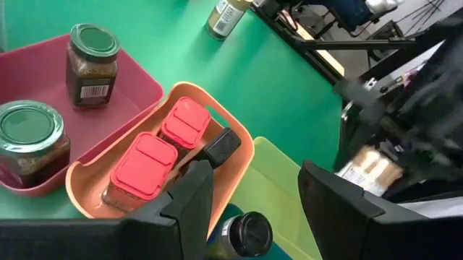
In photo terms, if a rope tied to the dark jar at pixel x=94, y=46 is pulled leftwards, does the dark jar move away from the centre or toward the centre?
(a) away from the centre
(b) toward the centre
=> a
To bring the dark jar and the gripper together by moving only the gripper, which way should it go in the camera view: right or left?
(a) right
(b) left
=> b
